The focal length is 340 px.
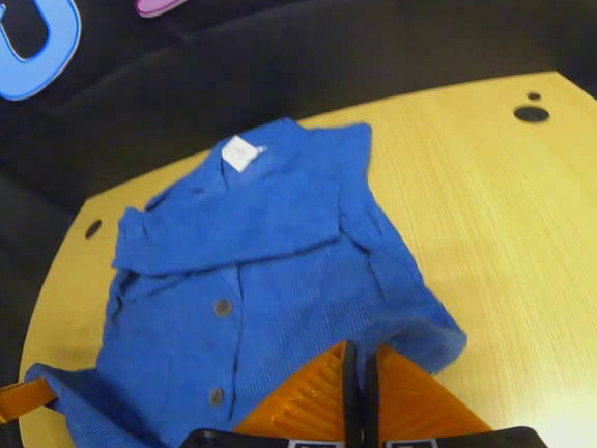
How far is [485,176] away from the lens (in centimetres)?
32.3

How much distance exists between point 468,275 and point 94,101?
25.83 inches

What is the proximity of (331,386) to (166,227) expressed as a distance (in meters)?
0.43

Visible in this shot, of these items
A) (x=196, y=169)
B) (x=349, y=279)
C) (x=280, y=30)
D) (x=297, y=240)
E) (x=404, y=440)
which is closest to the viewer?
(x=404, y=440)

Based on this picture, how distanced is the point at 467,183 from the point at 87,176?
757 millimetres

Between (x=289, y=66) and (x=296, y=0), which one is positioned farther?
(x=289, y=66)

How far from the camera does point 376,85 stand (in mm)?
493

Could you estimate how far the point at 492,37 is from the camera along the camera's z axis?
1.250 feet

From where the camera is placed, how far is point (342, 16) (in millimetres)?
384

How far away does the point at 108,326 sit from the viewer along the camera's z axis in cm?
36.5

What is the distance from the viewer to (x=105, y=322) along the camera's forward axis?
372mm

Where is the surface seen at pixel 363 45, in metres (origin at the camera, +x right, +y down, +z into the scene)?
(0.087, -0.307, 0.427)

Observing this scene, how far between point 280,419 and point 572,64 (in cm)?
70.4

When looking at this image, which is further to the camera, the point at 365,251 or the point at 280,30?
the point at 280,30

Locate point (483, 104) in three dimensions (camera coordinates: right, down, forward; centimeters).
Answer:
(28.0, -21.4, 42.4)

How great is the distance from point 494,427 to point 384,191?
0.29 meters

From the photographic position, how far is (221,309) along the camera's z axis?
12.56 inches

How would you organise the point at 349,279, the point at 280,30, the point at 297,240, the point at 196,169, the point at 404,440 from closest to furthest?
1. the point at 404,440
2. the point at 349,279
3. the point at 297,240
4. the point at 280,30
5. the point at 196,169

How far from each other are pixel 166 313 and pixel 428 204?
321 mm

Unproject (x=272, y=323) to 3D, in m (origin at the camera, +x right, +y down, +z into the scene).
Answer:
(-0.026, 0.102, 0.290)

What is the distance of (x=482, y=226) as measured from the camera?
0.28m

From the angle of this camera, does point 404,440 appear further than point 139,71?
No

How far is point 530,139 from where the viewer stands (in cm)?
33.6
